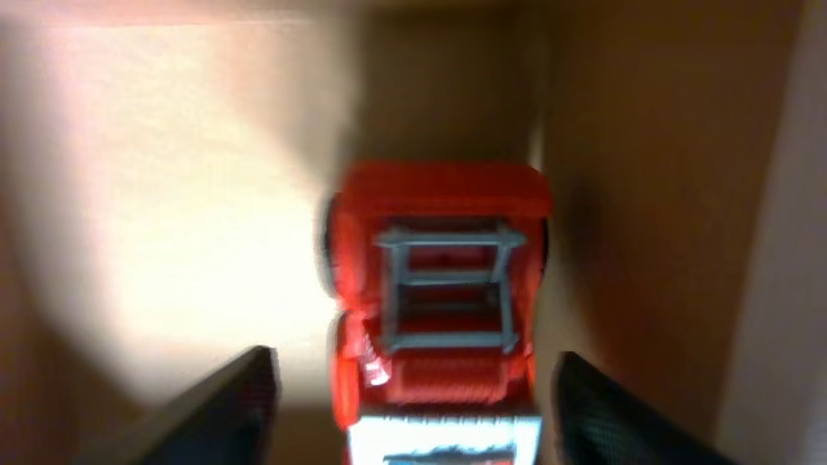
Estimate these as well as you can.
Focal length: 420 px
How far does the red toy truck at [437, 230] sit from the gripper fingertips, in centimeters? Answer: 3.6 cm
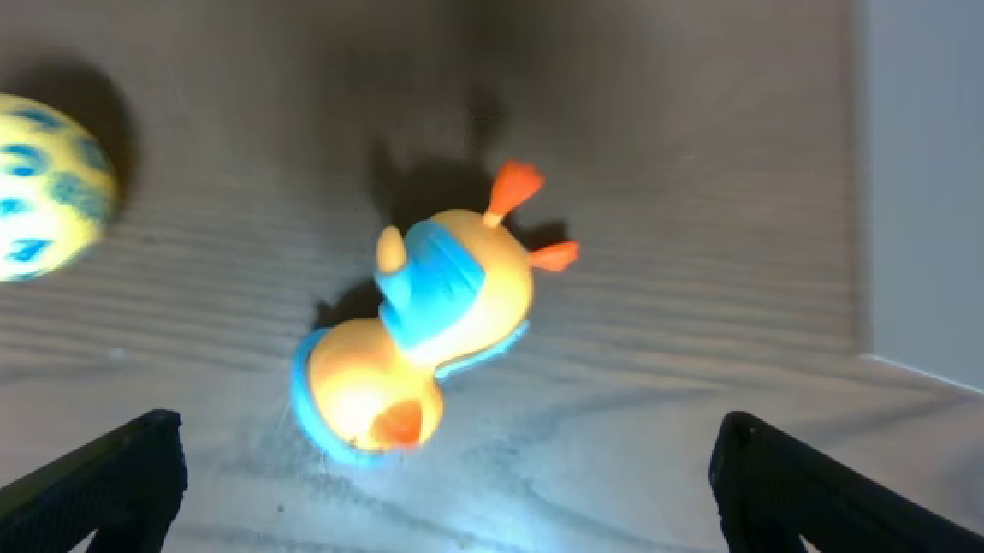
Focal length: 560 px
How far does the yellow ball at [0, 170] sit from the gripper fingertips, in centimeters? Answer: 16.4 cm
